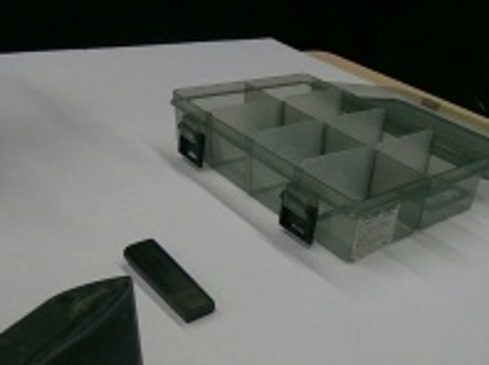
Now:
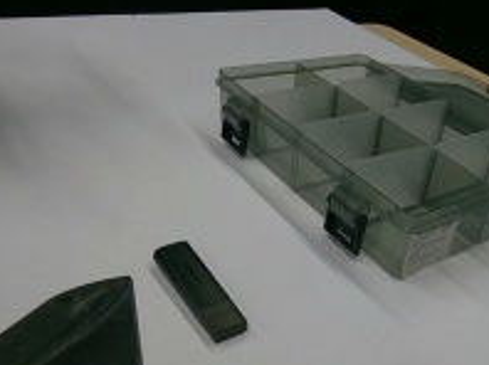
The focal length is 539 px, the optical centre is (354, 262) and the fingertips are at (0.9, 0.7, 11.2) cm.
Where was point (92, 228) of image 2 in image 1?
[60, 233]
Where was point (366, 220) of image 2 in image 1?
[317, 213]
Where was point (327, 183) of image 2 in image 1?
[279, 186]
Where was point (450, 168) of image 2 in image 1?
[391, 165]
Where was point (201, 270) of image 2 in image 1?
[168, 262]
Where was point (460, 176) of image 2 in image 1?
[401, 173]
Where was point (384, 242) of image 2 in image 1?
[333, 232]
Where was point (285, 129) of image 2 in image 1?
[238, 138]
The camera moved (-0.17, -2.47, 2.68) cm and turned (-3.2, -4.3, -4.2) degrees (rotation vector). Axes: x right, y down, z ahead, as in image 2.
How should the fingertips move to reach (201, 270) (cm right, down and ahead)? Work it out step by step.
Match in image 1: (168, 262)
Lens distortion: small
Without the rotation = (168, 262) rotated by (3.2, 4.3, 4.2) degrees = (213, 220)
Disparity in y = 220 − 270 = -50 px
Pixels from centre = 220 − 262 = -42 px
Depth = (focal length × move down − pixels from centre × move ahead) / disparity = (539 × (-2.47) − (-42) × 2.68) / (-50) = (-1331.33 − (-112.56)) / (-50) = -1218.77 / (-50) = 24.4 cm
Right of the camera = (x − centre x) × depth / focal length = (201 − 354) × 24.4 / 539 = -6.9 cm
Down from the camera = (y − centre y) × depth / focal length = (270 − 262) × 24.4 / 539 = 0.4 cm
Offset = (right, down, depth) − fingertips = (-6.9, 0.4, 24.4) − (0.9, 0.7, 11.2) = (-7.8, -0.3, 13.2) cm
Is that point where the fingertips would close? no
